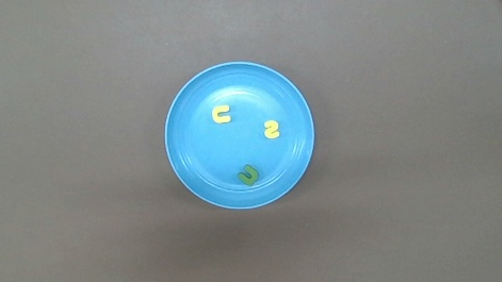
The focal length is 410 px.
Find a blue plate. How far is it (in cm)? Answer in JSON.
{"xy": [239, 133], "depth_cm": 56.7}
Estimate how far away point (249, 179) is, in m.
0.570
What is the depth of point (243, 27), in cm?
55.2
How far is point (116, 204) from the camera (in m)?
0.594
